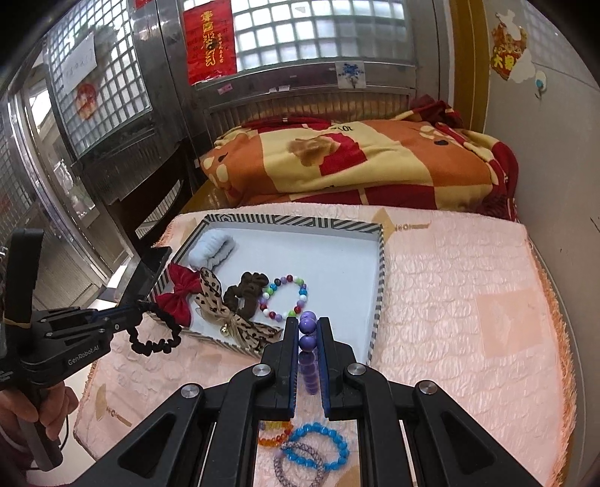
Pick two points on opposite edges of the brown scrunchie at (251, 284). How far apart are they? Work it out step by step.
True size ≈ 3.9 cm
Edge pixels: (232, 285), (258, 298)
Apparent size = sqrt((258 - 232)^2 + (298 - 285)^2) = 29 px
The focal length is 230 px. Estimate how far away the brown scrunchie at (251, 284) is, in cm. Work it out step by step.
Depth = focal length * true size / apparent size = 230 * 3.9 / 29 = 30.9 cm
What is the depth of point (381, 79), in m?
0.444
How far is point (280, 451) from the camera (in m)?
0.178
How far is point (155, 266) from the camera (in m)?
0.384
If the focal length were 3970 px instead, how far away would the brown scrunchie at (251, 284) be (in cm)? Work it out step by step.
Depth = focal length * true size / apparent size = 3970 * 3.9 / 29 = 533.9 cm
